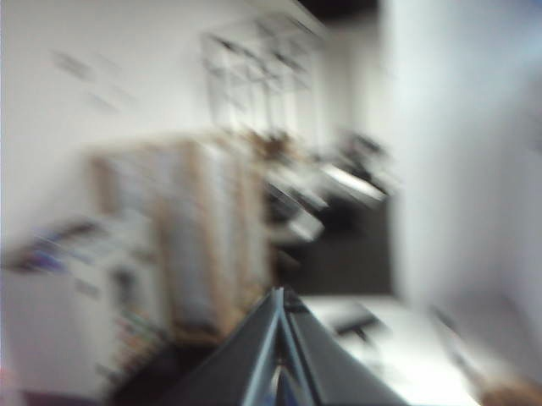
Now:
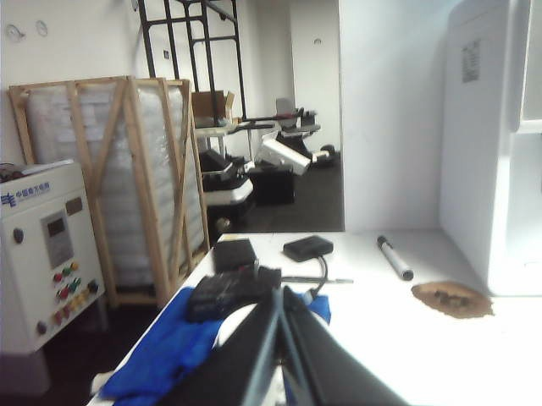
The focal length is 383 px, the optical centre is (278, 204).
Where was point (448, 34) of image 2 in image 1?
[512, 98]
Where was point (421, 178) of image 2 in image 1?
[491, 254]
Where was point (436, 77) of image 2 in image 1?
[501, 144]
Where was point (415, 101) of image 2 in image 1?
[478, 171]
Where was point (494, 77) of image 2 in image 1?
out of view
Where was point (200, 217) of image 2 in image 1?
[263, 257]
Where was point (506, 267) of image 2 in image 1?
out of view
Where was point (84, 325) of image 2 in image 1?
[154, 369]
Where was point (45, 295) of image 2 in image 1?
[117, 344]
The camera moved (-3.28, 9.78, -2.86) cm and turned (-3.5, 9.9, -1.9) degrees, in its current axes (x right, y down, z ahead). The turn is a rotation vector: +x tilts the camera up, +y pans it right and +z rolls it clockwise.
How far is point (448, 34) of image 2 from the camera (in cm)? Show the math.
Same point in image 1: (512, 98)
Lens distortion: small
Without the rotation = (512, 98) rotated by (3.5, -9.9, 1.9) degrees = (436, 89)
Disparity in y = 89 - 34 = 55 px
Pixels from centre = 89 - 204 = -115 px
Depth = (focal length × move down - pixels from centre × move ahead) / disparity = (383 × 9.78 - (-115) × (-2.86)) / 55 = (3745.74 - 328.9) / 55 = 3416.84 / 55 = 62.1 cm
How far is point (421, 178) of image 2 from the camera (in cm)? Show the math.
Same point in image 1: (491, 254)
Lens distortion: small
Without the rotation = (491, 254) rotated by (3.5, -9.9, 1.9) degrees = (409, 233)
Disparity in y = 233 - 178 = 55 px
Pixels from centre = 233 - 204 = 29 px
Depth = (focal length × move down - pixels from centre × move ahead) / disparity = (383 × 9.78 - 29 × (-2.86)) / 55 = (3745.74 - (-82.94)) / 55 = 3828.68 / 55 = 69.6 cm
